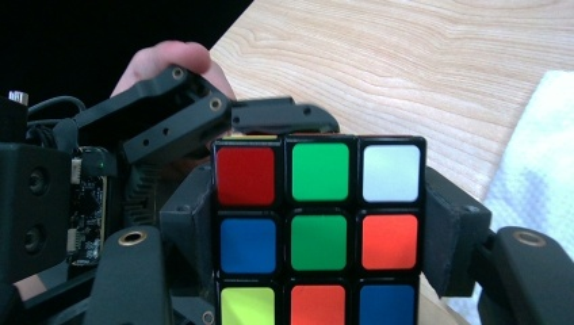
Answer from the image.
The distance between the lens and point (127, 136) is 5.0 inches.
The distance between the lens and point (303, 274) is 3.2 inches.
The distance between the lens and the cube at (318, 237) is 3.2 inches.
The distance between the lens and point (492, 198) is 6.5 inches.
The distance between the lens and point (164, 248) is 2.7 inches.
The distance between the lens and point (408, 35) is 10.1 inches.
